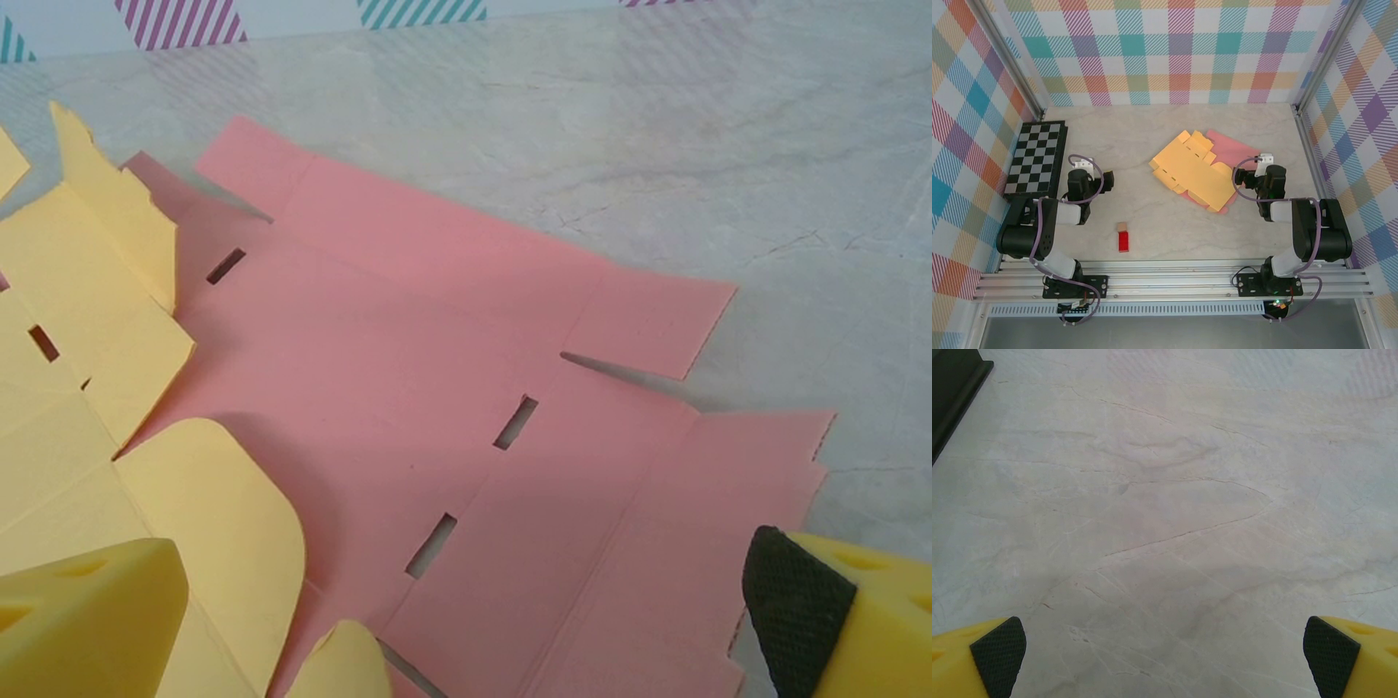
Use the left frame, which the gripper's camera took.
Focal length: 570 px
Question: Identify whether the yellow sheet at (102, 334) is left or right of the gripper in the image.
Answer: left

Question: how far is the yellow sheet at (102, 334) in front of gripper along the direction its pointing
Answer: 13.8 cm

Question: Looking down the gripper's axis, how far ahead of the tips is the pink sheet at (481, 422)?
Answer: 9.3 cm

